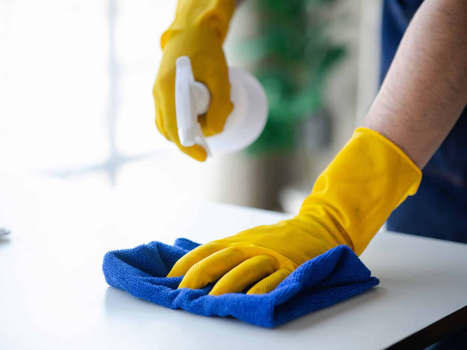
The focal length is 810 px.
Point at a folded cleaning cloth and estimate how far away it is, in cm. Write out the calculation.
Position in the image: (246, 307)
Edge pixels: (104, 276), (378, 282)
Apparent span = sqrt((378 - 104)^2 + (282 - 276)^2) = 274 px
True span: about 26.0 cm
Distance from the camera = focal length * true span / apparent span = 810 * 26.0 / 274 = 76.9 cm
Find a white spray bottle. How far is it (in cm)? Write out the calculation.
Position in the image: (236, 119)
Edge pixels: (175, 95), (263, 125)
Apparent span = sqrt((263 - 175)^2 + (125 - 95)^2) = 93 px
True span: about 13.0 cm
Distance from the camera = focal length * true span / apparent span = 810 * 13.0 / 93 = 113.2 cm
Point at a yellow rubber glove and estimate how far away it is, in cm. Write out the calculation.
Position in the image: (315, 221)
Edge pixels: (178, 286), (409, 161)
Apparent span = sqrt((409 - 178)^2 + (286 - 161)^2) = 263 px
True span: about 29.0 cm
Distance from the camera = focal length * true span / apparent span = 810 * 29.0 / 263 = 89.3 cm
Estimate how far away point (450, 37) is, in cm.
93.1
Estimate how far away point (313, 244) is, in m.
0.847
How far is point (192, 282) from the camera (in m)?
0.773
